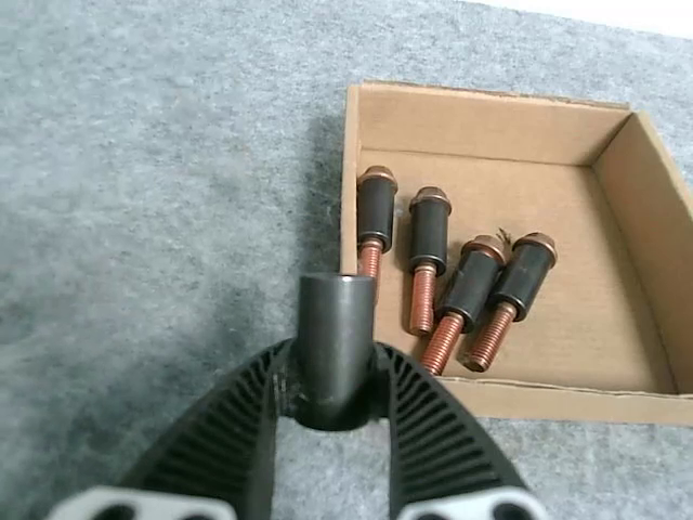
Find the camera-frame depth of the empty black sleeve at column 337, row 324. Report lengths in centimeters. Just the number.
11
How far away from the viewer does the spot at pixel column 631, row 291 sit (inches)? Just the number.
9
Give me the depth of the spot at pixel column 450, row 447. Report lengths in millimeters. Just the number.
89
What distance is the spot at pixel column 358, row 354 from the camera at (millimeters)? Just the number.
117
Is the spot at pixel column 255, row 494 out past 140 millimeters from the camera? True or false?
False.
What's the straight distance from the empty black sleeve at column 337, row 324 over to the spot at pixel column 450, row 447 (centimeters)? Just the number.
4
